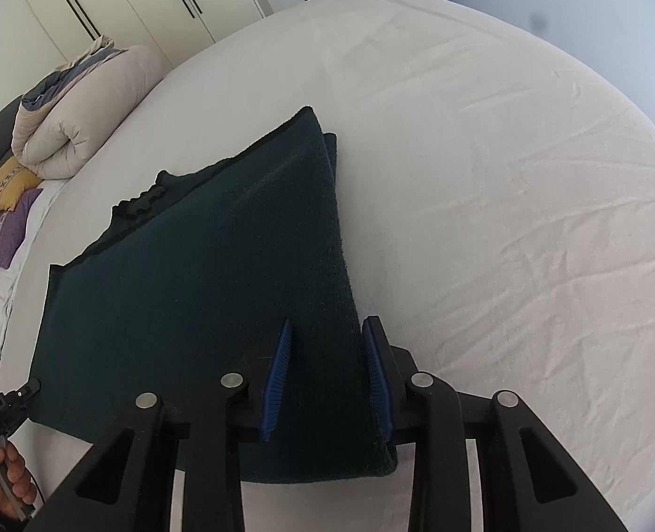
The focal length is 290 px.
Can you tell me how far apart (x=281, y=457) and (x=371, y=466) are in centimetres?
4.7

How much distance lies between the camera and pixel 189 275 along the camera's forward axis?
201mm

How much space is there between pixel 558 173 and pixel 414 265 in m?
0.125

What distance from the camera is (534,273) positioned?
12.8 centimetres

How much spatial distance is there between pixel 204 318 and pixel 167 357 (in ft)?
0.147

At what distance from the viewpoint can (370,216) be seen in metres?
0.195

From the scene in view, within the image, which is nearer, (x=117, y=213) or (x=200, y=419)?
(x=200, y=419)

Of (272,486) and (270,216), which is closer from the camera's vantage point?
(272,486)

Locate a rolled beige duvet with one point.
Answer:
(81, 113)

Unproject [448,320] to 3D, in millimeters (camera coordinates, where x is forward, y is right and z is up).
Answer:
(140, 62, -28)

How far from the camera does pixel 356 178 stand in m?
0.219

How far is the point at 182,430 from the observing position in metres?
0.064

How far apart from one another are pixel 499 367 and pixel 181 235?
24.7cm

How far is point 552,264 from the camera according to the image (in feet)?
0.410

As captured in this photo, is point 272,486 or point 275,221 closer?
point 272,486

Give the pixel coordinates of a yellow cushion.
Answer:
(6, 183)

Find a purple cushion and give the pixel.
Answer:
(6,235)

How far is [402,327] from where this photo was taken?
148 mm

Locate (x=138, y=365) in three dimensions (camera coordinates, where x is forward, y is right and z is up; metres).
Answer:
(0.186, -0.149, -0.080)

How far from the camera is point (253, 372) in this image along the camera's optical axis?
89 millimetres
